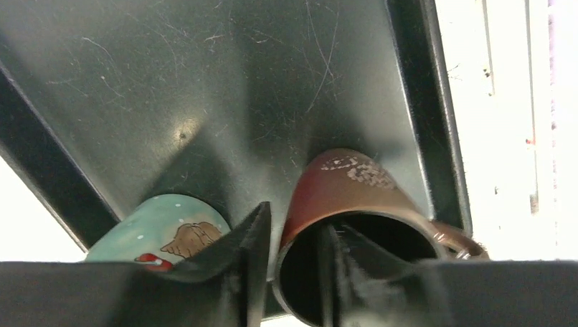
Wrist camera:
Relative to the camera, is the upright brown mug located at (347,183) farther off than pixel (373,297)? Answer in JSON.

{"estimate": true}

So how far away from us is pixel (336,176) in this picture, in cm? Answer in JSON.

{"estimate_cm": 14.3}

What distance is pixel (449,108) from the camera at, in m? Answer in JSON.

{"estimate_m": 0.154}

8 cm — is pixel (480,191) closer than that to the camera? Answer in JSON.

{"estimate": false}

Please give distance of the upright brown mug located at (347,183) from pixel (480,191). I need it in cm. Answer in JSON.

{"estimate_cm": 12.7}

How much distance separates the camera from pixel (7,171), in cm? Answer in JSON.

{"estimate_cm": 20.9}

